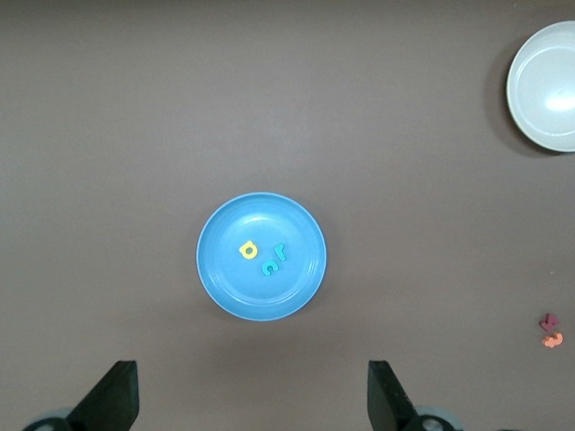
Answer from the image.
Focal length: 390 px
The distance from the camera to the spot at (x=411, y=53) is 62 centimeters.
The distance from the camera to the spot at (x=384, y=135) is 62 centimeters.
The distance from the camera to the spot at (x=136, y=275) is 61 centimeters.
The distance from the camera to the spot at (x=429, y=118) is 63 centimeters.
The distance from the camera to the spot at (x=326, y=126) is 62 centimeters.
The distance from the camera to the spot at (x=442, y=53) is 62 centimeters.
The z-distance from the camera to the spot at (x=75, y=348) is 61 centimeters.
